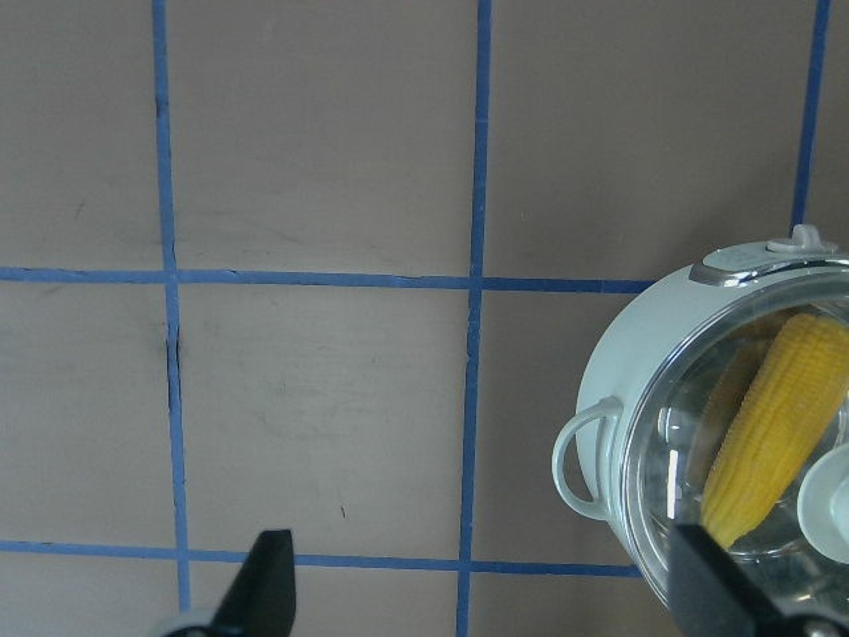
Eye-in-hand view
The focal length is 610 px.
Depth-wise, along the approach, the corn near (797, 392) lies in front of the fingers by 0.227 meters.
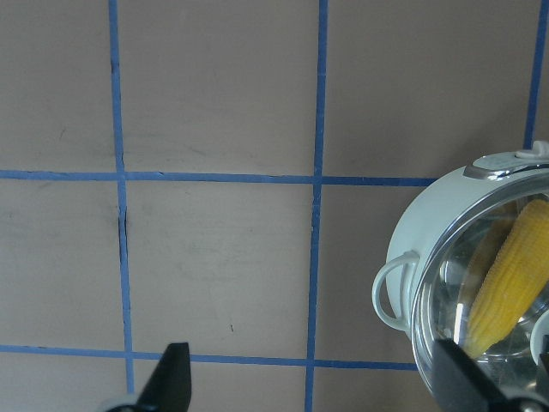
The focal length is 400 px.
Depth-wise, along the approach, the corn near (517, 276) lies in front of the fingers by 0.224 meters.
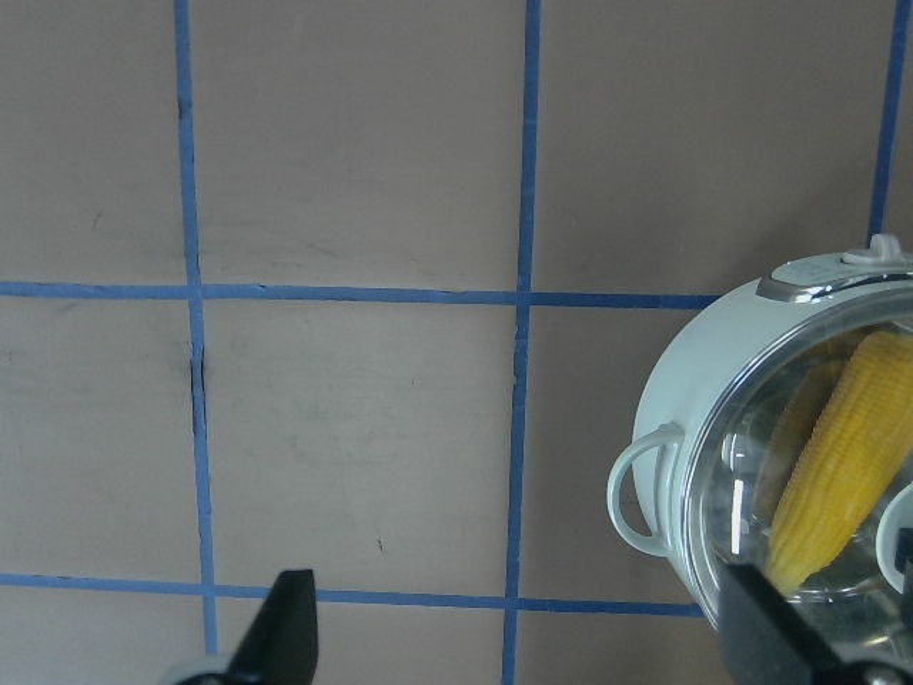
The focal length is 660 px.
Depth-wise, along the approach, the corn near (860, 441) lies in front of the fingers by 0.224 meters.
